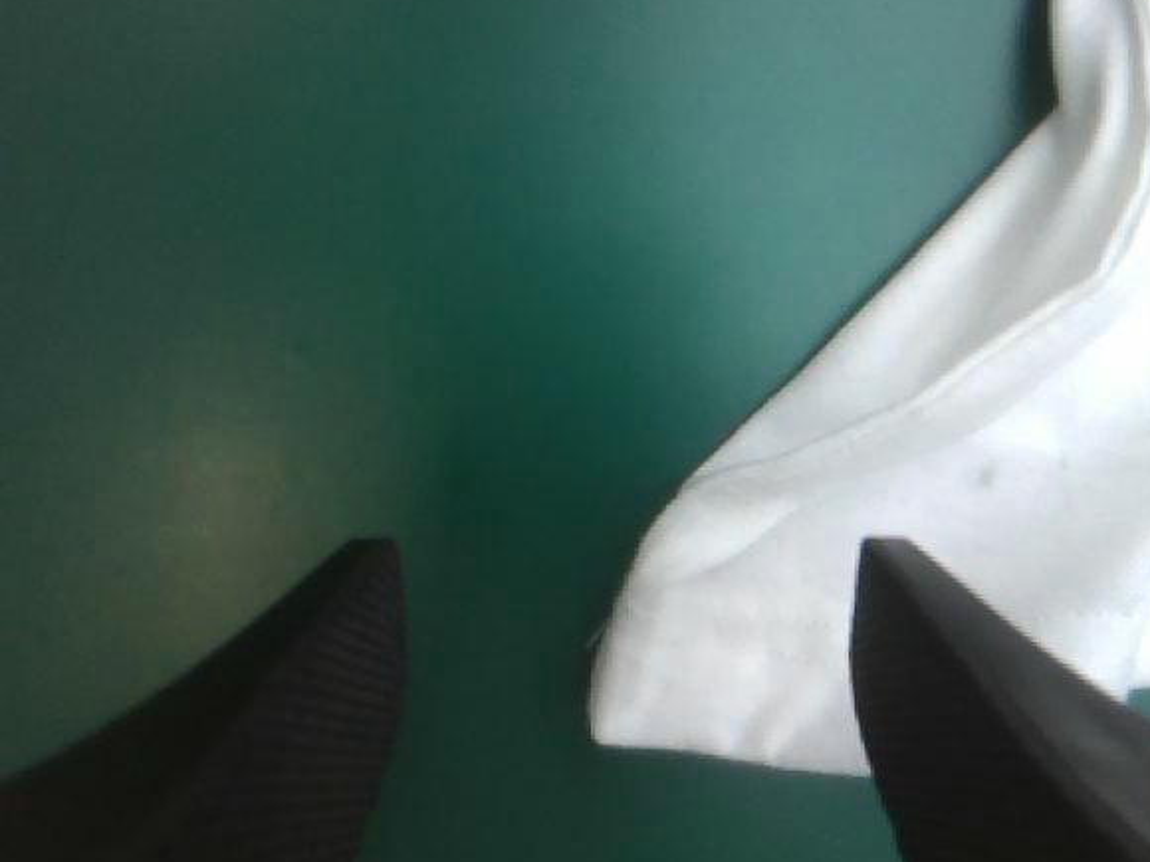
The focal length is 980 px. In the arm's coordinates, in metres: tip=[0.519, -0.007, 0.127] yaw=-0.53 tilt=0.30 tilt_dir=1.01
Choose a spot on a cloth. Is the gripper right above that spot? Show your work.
Cloth: at (1041, 409)
Going straight down, the gripper lands at: (633, 522)
Offset right in the image ≈ 0.068 m
Offset up in the image ≈ 0.017 m
Image right, in the arm's axes = (cos(yaw), sin(yaw)) = (cos(-0.53), sin(-0.53)) = (0.863, -0.506)
Image up, in the arm's axes = (-sin(yaw), cos(yaw)) = (0.506, 0.863)
Move = offset right · image right + offset up · image up = 0.068 · (0.863, -0.506) + 0.017 · (0.506, 0.863) = (0.067, -0.020) m
New position = tip + move = (0.519, -0.007) + (0.067, -0.020) = (0.586, -0.027) m
Distance to move = √(0.067² + (-0.020)²) = 0.070 m
Lined up (within 0.02 m)? 0.070 ≥ 0.02, so no
